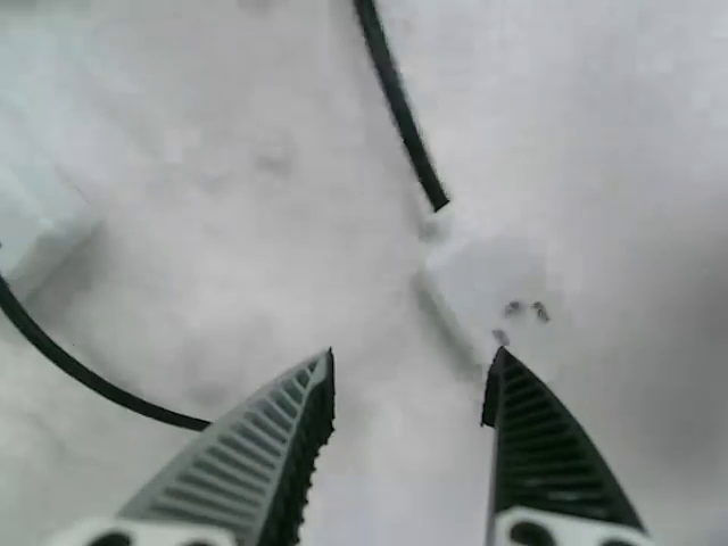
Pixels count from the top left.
<question>What is the distance between the white connector near (489, 291) and point (515, 122), measured point to point?</question>
<answer>Around 4.6 centimeters, point to point.</answer>
<question>Which of the white connector near (489, 291) and point (217, 505) is at the front, depth-wise?</question>
<answer>Pretty sure it's point (217, 505).</answer>
<question>Work out how far point (175, 280) is from the camera's viewpoint.</question>
<answer>Its depth is about 14.7 centimeters.</answer>
<question>What's the camera depth reading for point (353, 296)?</question>
<answer>14.5 centimeters, roughly.</answer>
